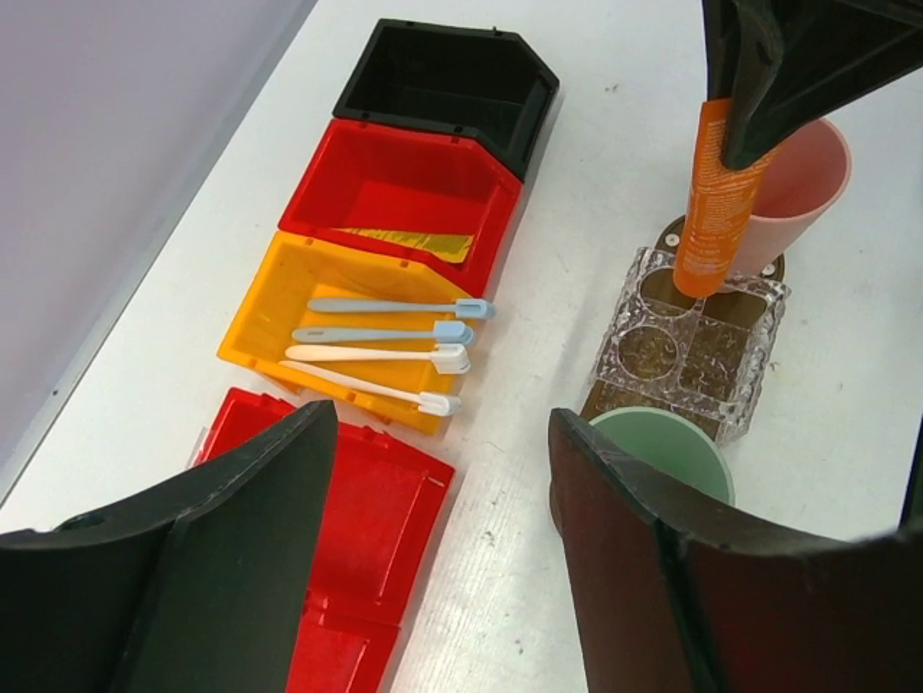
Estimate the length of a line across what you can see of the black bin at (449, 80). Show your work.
Physical size ≈ 18.5 cm
Edge pixels: (363, 54), (548, 118)
Size in the image = sqrt((548 - 363)^2 + (118 - 54)^2) = 196 px
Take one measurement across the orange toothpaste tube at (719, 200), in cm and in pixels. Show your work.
Physical size ≈ 3.0 cm
Edge pixels: (689, 195), (753, 206)
Size in the image = sqrt((753 - 689)^2 + (206 - 195)^2) = 65 px
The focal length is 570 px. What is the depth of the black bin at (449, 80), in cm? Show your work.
Distance = focal length * physical size / size in the image = 570 * 18.5 / 196 = 53.8 cm
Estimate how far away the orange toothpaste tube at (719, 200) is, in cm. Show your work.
Distance = focal length * physical size / size in the image = 570 * 3.0 / 65 = 26.3 cm
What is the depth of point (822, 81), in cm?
19.0
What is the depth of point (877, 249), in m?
0.467
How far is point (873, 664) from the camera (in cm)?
3.7
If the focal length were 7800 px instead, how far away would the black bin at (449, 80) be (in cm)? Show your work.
Distance = focal length * physical size / size in the image = 7800 * 18.5 / 196 = 736.2 cm
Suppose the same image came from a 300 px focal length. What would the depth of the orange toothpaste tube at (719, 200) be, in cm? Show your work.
Distance = focal length * physical size / size in the image = 300 * 3.0 / 65 = 13.8 cm
